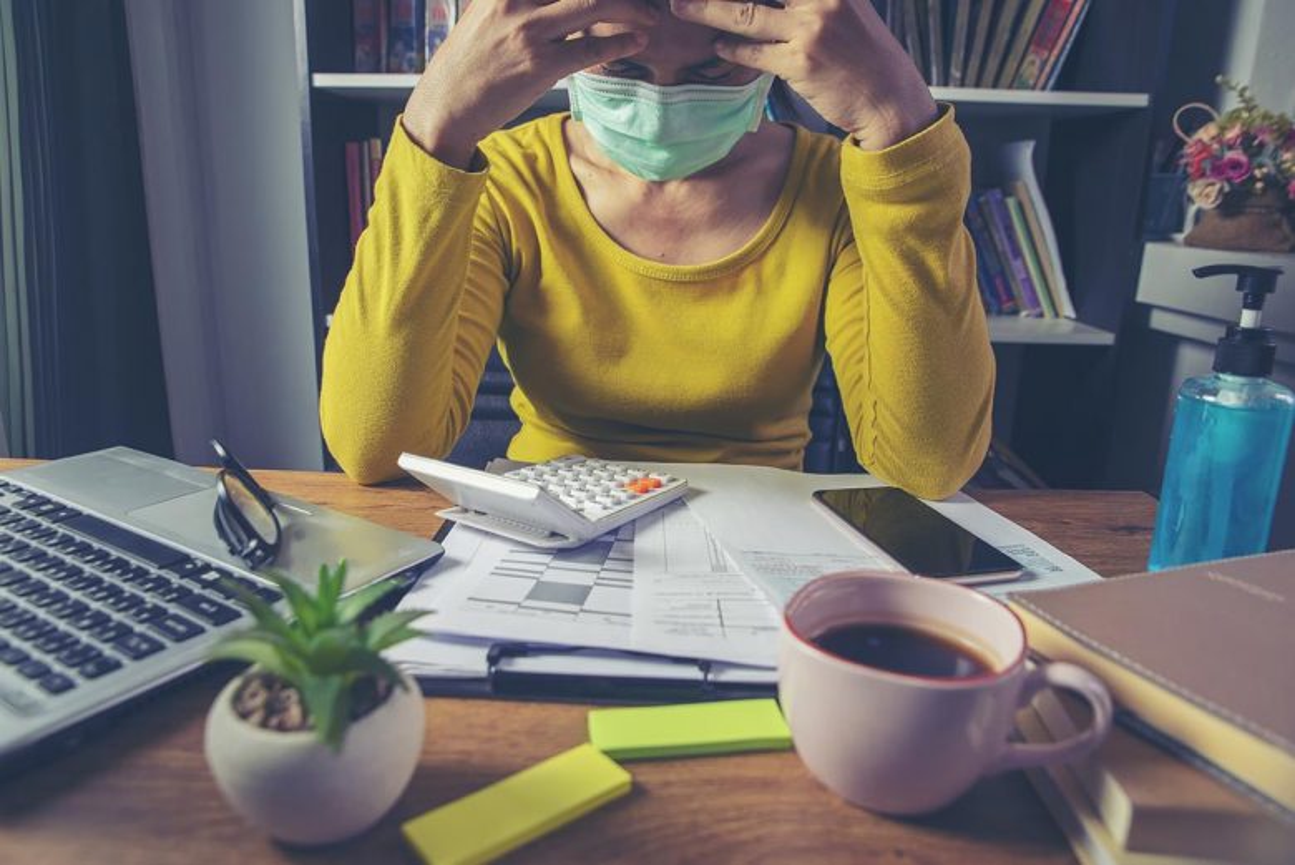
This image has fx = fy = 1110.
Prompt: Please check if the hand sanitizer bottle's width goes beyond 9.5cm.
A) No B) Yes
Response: A

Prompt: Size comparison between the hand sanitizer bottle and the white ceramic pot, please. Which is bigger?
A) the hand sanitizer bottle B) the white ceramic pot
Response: A

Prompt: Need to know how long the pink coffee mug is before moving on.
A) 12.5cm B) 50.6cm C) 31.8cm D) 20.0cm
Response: A

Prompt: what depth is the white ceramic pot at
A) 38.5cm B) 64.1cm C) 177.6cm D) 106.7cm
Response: A

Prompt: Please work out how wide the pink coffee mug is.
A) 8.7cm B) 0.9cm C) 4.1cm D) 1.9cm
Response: A

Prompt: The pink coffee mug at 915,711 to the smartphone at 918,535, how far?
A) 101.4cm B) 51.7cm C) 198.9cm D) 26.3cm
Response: D

